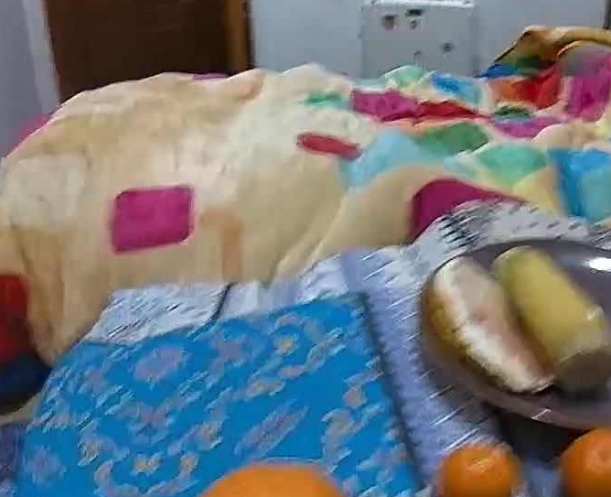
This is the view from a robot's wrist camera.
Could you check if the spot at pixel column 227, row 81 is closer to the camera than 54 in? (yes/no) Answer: yes
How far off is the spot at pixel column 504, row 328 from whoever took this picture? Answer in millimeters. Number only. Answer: 281
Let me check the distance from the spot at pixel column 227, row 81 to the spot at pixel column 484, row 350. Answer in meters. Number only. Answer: 0.835
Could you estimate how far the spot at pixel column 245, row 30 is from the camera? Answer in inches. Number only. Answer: 76.7
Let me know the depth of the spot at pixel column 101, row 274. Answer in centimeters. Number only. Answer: 56.0
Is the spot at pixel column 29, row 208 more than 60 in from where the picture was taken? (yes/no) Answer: no
